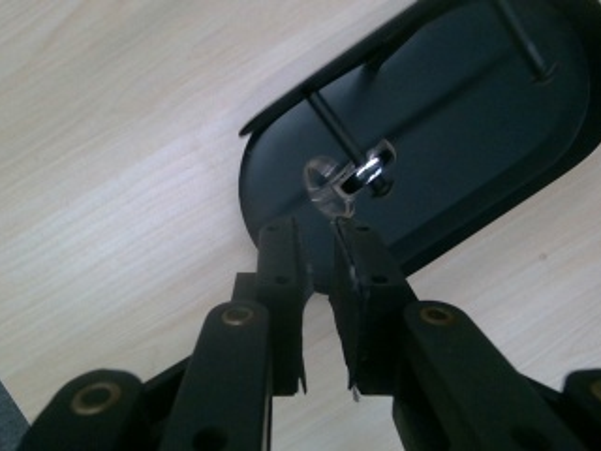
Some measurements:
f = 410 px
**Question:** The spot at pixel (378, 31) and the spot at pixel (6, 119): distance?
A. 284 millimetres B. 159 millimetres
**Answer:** A

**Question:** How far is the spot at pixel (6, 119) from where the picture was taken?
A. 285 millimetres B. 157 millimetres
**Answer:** A

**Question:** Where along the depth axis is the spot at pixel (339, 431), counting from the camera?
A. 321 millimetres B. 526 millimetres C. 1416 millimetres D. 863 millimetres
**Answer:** A

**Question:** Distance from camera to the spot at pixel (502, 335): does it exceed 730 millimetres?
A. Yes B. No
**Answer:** B

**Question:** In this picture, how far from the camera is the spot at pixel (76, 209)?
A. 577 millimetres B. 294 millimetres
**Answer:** B

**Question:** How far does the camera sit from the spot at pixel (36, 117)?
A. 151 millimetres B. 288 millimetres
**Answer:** B

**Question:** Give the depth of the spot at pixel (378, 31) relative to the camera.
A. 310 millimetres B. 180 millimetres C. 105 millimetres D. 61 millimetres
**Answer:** A

